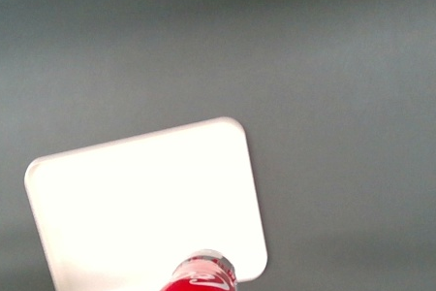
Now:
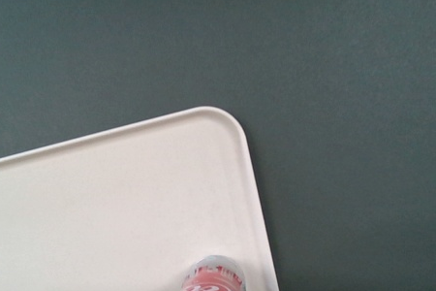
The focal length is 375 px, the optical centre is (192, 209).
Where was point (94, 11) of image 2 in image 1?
[161, 61]
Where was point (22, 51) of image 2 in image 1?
[120, 82]
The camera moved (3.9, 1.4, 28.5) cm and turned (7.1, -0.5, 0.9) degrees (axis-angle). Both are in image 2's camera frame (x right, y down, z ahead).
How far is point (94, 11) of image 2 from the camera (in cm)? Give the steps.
Same point in image 1: (161, 61)
Lens distortion: small
With the camera's turn undone = (161, 61) rotated by (-7.1, 0.5, -0.9) degrees = (164, 113)
Parallax in y = 113 − 11 = 102 px
Pixels from centre = 113 − 209 = -96 px
Depth = (focal length × move down − pixels from centre × move ahead) ÷ parallax = (375 × 1.4 − (-96) × 28.5) ÷ 102 = (525 − (-2736)) ÷ 102 = 3261 ÷ 102 = 32.0 cm
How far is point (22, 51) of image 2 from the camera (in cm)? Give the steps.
Same point in image 1: (120, 82)
Lens distortion: small
With the camera's turn undone = (120, 82) rotated by (-7.1, 0.5, -0.9) degrees = (124, 133)
Parallax in x = 124 − 22 = 102 px
Pixels from centre = 124 − 192 = -68 px
Depth = (focal length × move right − pixels from centre × move ahead) ÷ parallax = (375 × 3.9 − (-68) × 28.5) ÷ 102 = (1462.5 − (-1938)) ÷ 102 = 3400.5 ÷ 102 = 33.3 cm
